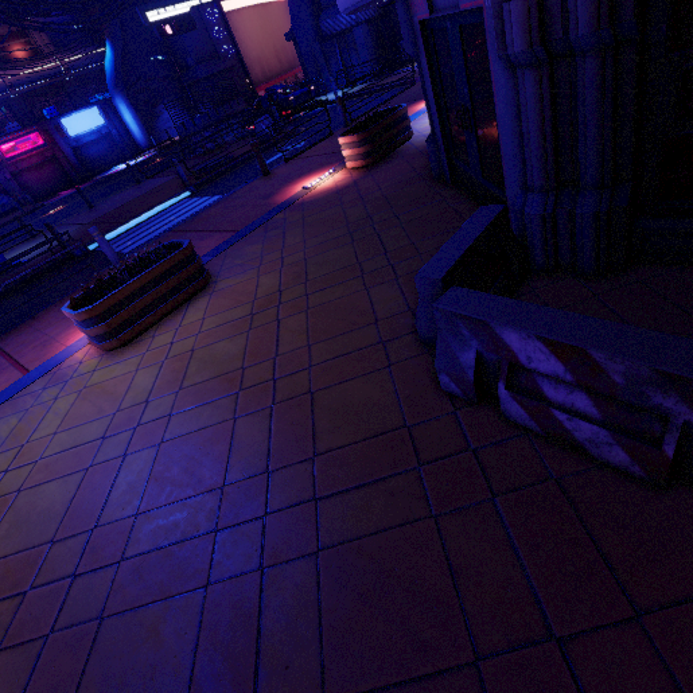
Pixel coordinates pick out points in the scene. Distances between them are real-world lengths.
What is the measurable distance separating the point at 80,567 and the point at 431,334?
12.5 ft

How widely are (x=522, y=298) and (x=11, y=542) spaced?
5787 mm

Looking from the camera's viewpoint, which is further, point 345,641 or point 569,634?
point 345,641

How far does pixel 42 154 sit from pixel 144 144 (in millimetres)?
7808

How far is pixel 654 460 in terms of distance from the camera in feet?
8.49

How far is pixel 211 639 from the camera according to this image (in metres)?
2.97

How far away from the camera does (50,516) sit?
4.52m

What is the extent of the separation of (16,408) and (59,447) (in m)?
1.95

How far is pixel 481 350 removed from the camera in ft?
11.2

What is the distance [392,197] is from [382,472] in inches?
253

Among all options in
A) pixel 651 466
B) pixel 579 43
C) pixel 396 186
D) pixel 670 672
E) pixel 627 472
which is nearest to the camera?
pixel 670 672

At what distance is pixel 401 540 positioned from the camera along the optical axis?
9.96 ft

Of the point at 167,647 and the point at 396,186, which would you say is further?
the point at 396,186

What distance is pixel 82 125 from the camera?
36.5m

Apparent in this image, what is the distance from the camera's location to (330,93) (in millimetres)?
27172

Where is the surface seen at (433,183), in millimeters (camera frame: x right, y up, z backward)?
(1723, 3203, -8315)

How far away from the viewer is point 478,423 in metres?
3.58

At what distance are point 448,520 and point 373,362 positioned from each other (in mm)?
1984

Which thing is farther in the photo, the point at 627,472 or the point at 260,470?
the point at 260,470

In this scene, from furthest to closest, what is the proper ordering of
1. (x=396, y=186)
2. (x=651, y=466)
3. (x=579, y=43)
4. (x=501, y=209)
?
(x=396, y=186) > (x=501, y=209) > (x=579, y=43) > (x=651, y=466)

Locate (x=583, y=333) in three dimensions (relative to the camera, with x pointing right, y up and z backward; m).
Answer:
(1.54, 0.09, -2.74)

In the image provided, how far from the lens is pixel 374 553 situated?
9.95 feet

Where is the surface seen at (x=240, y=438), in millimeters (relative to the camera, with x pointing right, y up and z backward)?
(-1078, -926, -4454)
